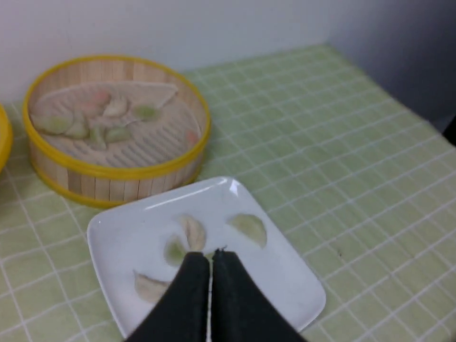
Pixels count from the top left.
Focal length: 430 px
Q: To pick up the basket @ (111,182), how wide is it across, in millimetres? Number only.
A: 252
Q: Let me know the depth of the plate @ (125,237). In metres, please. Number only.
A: 0.528
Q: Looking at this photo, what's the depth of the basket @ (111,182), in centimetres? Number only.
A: 52.6
